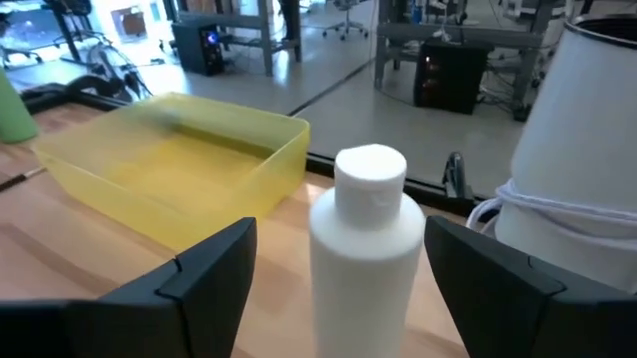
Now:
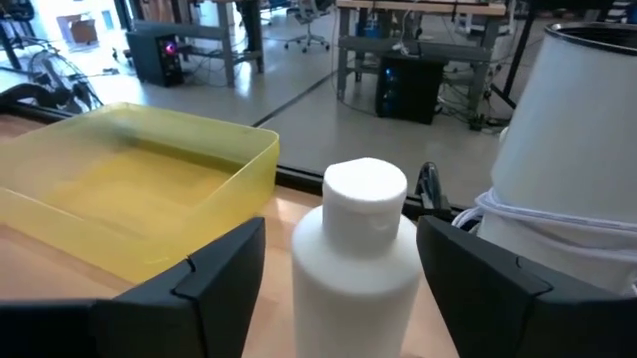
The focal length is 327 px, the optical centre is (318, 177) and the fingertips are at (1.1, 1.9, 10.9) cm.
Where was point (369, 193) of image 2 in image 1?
[372, 174]
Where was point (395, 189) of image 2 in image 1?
[394, 171]
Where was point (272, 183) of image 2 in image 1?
[302, 169]
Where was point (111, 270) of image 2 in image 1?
[160, 240]
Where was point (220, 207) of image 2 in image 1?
[255, 189]
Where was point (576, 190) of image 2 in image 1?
[588, 181]
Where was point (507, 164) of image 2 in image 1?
[526, 156]
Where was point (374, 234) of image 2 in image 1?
[377, 209]
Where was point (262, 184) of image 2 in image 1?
[293, 170]
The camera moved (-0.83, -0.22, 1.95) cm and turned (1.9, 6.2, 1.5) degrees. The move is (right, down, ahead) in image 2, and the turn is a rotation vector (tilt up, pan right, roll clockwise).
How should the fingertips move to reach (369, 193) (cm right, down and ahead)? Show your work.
Match in image 1: (372, 174)
Lens distortion: small
With the camera's turn undone = (372, 174) rotated by (-1.9, -6.2, -1.5) degrees = (336, 184)
Disparity in x = 336 − 369 = -33 px
Pixels from centre = 336 − 318 = 18 px
Depth = (focal length × move right − pixels from centre × move ahead) / disparity = (327 × (-0.83) − 18 × 1.95) / (-33) = (-271.41 − 35.1) / (-33) = -306.51 / (-33) = 9.3 cm
Right of the camera = (x − centre x) × depth / focal length = (369 − 318) × 9.3 / 327 = 1.5 cm
Down from the camera = (y − centre y) × depth / focal length = (193 − 177) × 9.3 / 327 = 0.5 cm
Offset = (right, down, depth) − fingertips = (1.5, 0.5, 9.3) − (1.1, 1.9, 10.9) = (0.4, -1.4, -1.6) cm
Between the fingers? no
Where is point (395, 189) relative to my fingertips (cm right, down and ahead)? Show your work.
Match in image 1: (394, 171)
Lens distortion: small
With the camera's turn undone = (394, 171) rotated by (-1.9, -6.2, -1.5) degrees = (357, 180)
Disparity in x = 357 − 395 = -38 px
Pixels from centre = 357 − 318 = 39 px
Depth = (focal length × move right − pixels from centre × move ahead) / disparity = (327 × (-0.83) − 39 × 1.95) / (-38) = (-271.41 − 76.05) / (-38) = -347.46 / (-38) = 9.1 cm
Right of the camera = (x − centre x) × depth / focal length = (395 − 318) × 9.1 / 327 = 2.1 cm
Down from the camera = (y − centre y) × depth / focal length = (189 − 177) × 9.1 / 327 = 0.3 cm
Offset = (right, down, depth) − fingertips = (2.1, 0.3, 9.1) − (1.1, 1.9, 10.9) = (1.0, -1.6, -1.8) cm
Between the fingers? no
